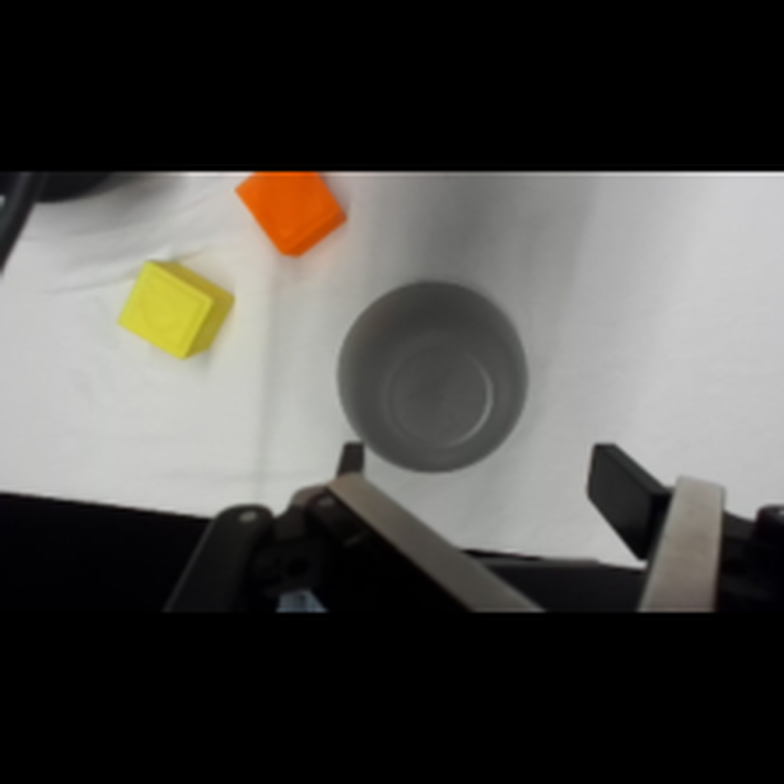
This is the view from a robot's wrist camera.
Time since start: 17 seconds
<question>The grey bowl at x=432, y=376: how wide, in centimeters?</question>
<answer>I'd estimate 15.9cm.</answer>
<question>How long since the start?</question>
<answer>It has been 17 seconds since the start.</answer>
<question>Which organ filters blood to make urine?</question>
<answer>The kidney</answer>
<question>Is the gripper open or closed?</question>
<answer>The gripper is open.</answer>
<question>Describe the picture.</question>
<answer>An open gripper is near a round grey bowl on a white cloth, with a yellow block and an orange block nearby.</answer>
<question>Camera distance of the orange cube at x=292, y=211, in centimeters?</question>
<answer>The camera is 30.4cm from the orange cube at x=292, y=211.</answer>
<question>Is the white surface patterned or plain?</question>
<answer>Plain, with faint creases</answer>
